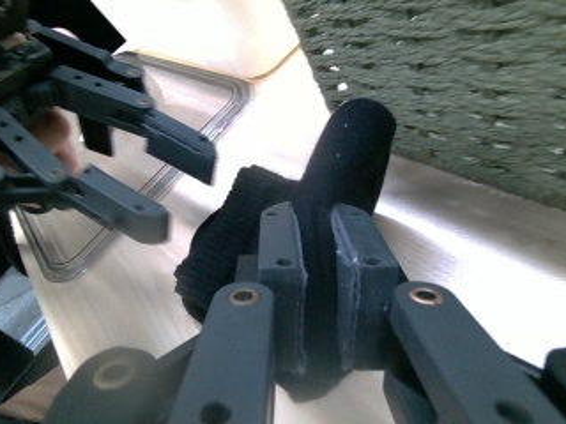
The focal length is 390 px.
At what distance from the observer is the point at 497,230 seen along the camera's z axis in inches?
6.01

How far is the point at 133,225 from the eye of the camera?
153 mm

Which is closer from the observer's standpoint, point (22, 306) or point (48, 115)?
point (48, 115)

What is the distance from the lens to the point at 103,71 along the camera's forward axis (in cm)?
19.3

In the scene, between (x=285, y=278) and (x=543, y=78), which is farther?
(x=543, y=78)

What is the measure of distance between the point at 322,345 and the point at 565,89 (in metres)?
0.10

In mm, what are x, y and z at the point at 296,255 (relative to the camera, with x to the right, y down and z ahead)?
(3, 9, 80)

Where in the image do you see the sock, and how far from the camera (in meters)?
[338, 165], 0.109 meters

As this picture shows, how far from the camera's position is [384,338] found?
76mm

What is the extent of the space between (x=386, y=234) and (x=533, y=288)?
0.06m

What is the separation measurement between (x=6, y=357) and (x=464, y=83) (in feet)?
1.88

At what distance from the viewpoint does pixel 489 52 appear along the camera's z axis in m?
0.12

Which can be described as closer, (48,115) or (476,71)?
(476,71)

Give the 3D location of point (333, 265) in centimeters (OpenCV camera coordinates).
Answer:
(1.2, 1.3, 9.4)

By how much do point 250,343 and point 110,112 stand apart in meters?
0.17

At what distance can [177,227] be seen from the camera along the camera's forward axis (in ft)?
0.78

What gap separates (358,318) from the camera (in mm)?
77

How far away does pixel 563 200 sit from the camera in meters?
0.14
